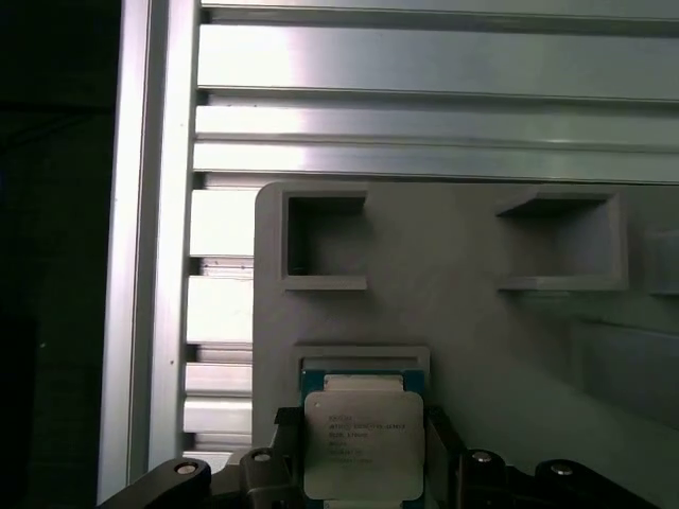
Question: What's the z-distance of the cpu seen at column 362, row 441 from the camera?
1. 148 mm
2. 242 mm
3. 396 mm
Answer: 1

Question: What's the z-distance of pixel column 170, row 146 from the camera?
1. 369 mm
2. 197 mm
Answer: 2

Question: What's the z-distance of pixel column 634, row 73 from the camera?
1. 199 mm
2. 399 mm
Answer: 1

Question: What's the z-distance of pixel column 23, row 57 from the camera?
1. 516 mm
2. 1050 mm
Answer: 2

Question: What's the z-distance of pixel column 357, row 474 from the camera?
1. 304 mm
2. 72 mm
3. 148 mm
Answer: 3

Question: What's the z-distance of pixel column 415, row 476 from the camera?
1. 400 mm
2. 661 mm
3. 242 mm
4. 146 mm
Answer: 4

